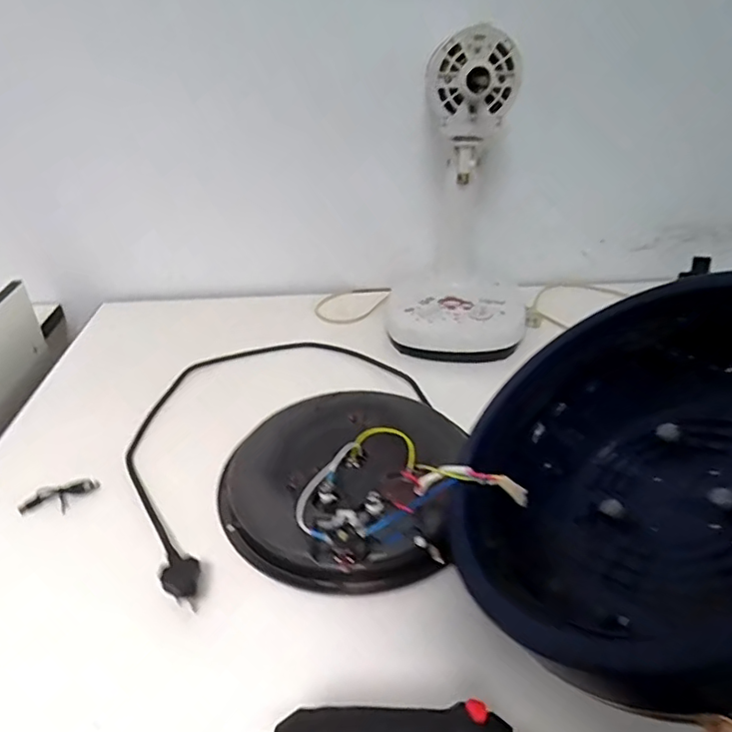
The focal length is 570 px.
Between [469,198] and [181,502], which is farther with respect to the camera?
[469,198]

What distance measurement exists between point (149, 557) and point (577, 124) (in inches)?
29.27

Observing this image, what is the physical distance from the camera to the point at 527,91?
31.63 inches

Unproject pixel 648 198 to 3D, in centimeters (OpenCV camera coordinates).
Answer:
(43.4, -25.8, 91.1)

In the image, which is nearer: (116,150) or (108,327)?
(108,327)

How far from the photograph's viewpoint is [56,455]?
1.965 ft

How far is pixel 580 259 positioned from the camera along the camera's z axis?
979 mm

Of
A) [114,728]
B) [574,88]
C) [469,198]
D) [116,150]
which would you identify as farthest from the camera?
[116,150]

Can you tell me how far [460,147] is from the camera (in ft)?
2.39

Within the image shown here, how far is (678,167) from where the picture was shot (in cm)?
77.6

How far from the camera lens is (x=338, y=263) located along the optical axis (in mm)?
993

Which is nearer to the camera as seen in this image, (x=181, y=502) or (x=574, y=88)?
(x=181, y=502)

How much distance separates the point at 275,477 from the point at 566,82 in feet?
1.91

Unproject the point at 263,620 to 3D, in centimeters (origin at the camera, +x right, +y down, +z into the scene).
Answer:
(-8.1, 20.1, 43.7)

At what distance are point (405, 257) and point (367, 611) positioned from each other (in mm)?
610

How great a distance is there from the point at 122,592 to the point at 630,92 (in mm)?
700

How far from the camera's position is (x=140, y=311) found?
34.16 inches

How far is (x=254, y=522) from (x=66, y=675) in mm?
177

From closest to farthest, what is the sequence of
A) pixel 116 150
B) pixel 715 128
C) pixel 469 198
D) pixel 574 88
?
pixel 715 128
pixel 574 88
pixel 469 198
pixel 116 150

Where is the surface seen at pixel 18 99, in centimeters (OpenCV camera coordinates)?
(-54.1, -41.4, 87.7)

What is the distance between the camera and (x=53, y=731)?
14.39 inches

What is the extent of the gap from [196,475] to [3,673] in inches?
8.79

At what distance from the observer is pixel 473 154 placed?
0.75 meters
